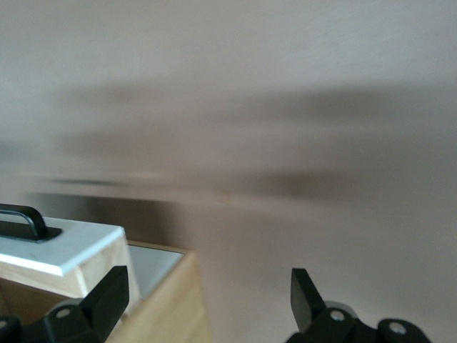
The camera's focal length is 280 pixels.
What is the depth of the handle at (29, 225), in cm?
30.6
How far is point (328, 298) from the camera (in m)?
0.373
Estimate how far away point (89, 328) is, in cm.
10.0
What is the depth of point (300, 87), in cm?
29.8
